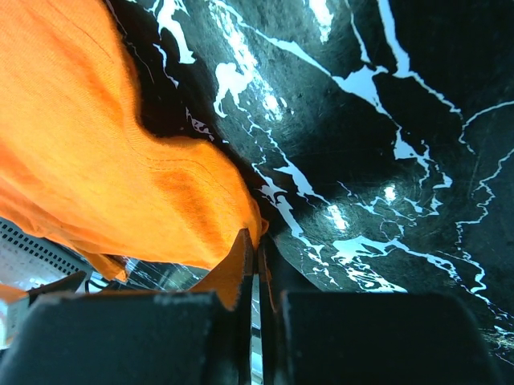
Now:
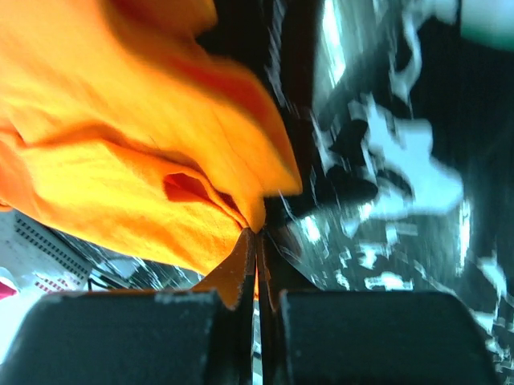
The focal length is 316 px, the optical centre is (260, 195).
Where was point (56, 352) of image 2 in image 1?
on the gripper
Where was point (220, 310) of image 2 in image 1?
on the gripper
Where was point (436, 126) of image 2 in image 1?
moved
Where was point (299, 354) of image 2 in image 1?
on the gripper
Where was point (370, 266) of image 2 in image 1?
[192, 60]
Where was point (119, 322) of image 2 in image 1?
on the gripper
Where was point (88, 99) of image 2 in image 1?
out of view
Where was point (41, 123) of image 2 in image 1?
out of view
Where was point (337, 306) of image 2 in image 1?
on the gripper
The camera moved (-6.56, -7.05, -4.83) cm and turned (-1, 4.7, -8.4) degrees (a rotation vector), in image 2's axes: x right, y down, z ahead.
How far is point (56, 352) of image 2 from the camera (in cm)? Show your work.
Match in image 1: it moves with the camera, so can't triangulate
Estimated depth ≈ 3.0 cm
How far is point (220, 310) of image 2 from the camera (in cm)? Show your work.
Match in image 1: it moves with the camera, so can't triangulate
Estimated depth ≈ 3.9 cm
